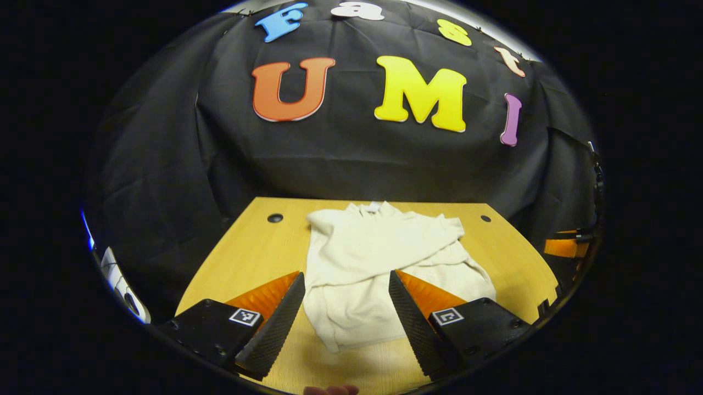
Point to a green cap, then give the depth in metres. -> The camera can't see the green cap from here.
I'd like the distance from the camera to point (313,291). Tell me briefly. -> 0.28 m.
